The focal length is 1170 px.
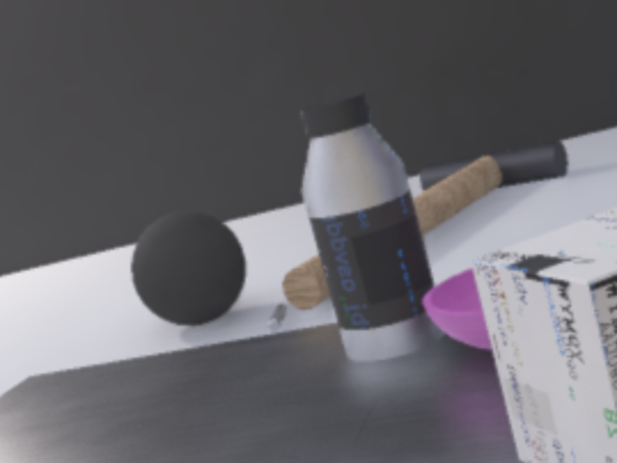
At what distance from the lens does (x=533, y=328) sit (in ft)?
1.099

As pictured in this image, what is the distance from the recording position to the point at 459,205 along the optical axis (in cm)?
80.5

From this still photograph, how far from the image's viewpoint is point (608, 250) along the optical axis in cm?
32.5

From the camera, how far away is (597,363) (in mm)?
307

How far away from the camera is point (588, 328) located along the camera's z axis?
12.06 inches

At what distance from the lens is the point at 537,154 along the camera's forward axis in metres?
0.847

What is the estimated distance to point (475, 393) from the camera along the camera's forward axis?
17.54 inches
